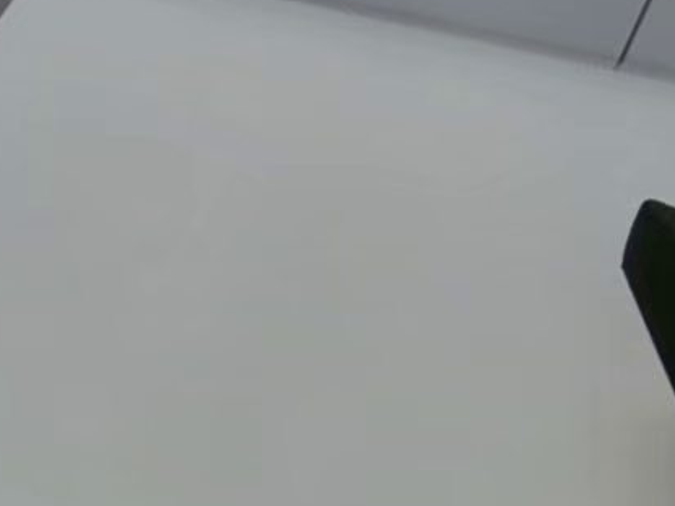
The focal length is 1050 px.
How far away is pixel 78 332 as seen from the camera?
0.49m

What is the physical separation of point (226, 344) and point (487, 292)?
0.15 m

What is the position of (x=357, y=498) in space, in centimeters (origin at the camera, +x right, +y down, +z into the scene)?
(0.7, 10.7, 45.8)

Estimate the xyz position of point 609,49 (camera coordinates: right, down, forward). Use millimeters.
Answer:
(188, -143, 787)

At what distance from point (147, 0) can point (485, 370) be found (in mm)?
369

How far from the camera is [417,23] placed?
30.81 inches

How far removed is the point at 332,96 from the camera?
2.257 feet

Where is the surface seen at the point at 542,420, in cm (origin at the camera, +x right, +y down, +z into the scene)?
(9.5, 8.1, 52.0)

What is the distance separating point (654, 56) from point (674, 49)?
1.3 centimetres

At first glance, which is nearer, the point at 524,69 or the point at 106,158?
the point at 106,158

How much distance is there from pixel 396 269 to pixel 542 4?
0.28 meters

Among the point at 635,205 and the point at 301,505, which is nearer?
the point at 301,505

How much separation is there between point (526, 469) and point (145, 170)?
0.860ft

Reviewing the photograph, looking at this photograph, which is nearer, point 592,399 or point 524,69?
point 592,399

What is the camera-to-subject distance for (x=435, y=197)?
63.3 centimetres

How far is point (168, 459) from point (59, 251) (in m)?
0.14

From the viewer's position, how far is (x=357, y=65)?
722 mm

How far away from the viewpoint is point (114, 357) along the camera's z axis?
48.4 cm

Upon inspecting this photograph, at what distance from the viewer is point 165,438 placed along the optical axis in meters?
0.46

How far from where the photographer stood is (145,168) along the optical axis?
0.59m

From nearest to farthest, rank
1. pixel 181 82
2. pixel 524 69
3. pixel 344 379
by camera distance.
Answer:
pixel 344 379 < pixel 181 82 < pixel 524 69

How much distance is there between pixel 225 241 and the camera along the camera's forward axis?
1.842ft

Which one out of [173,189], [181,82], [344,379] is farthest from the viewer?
[181,82]
